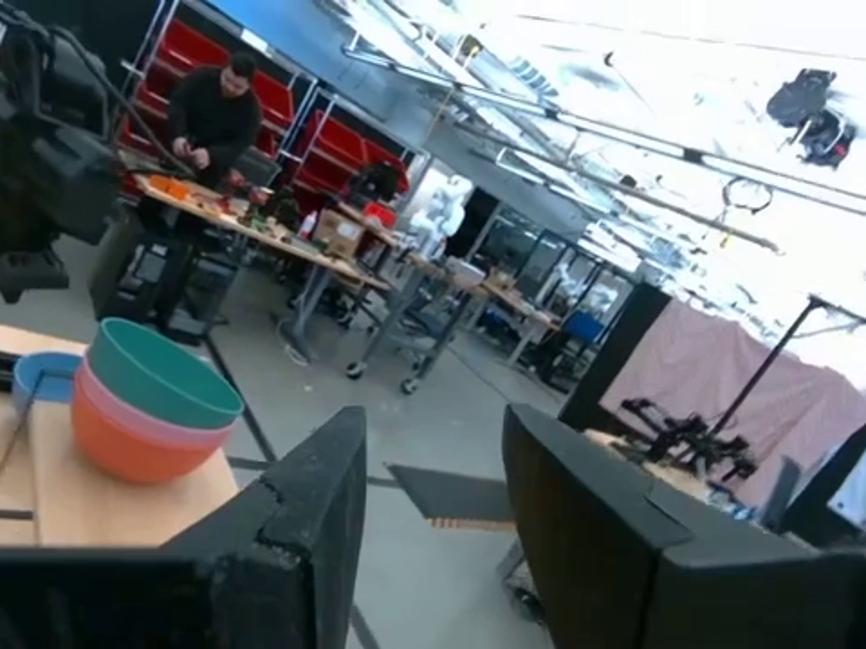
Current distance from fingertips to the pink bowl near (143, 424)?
41.2 cm
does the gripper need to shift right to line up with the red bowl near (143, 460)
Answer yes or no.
no
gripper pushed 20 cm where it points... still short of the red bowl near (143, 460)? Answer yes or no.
yes
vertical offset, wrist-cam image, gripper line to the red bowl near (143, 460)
down 21.7 cm
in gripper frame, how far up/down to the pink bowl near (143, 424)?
down 18.1 cm
